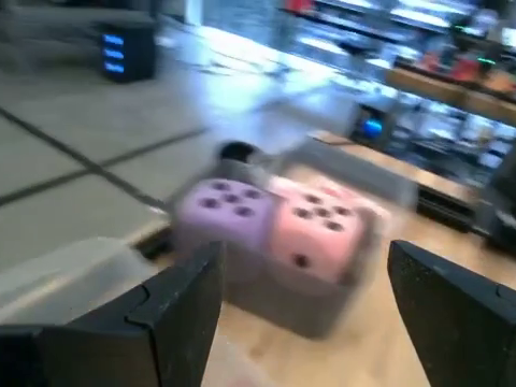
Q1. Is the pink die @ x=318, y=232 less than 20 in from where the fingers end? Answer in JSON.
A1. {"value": true}

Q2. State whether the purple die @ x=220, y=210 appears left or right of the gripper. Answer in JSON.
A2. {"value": "left"}

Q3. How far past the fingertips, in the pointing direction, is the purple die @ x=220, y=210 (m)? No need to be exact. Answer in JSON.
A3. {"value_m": 0.21}

